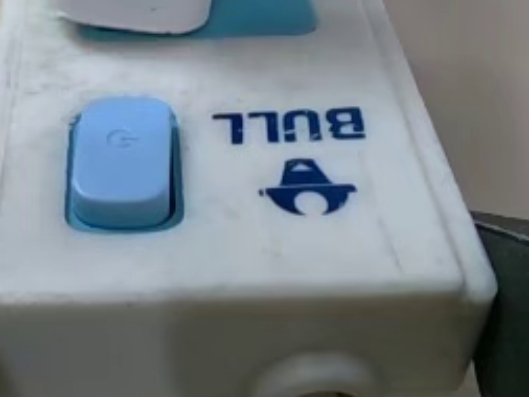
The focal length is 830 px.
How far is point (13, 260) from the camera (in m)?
0.081
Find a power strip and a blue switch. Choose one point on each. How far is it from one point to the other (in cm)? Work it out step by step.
Power strip: pixel (308, 262), depth ≈ 8.1 cm
Blue switch: pixel (122, 155), depth ≈ 8.7 cm
Gap in the image plane ≈ 2.1 cm
Depth gap = 8.7 − 8.1 = 0.6 cm
Straight-line distance = √(gap in the image plane² + depth gap²) = √(2.1² + 0.6²) = 2.2 cm
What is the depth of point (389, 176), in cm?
8.8
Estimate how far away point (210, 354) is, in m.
0.083
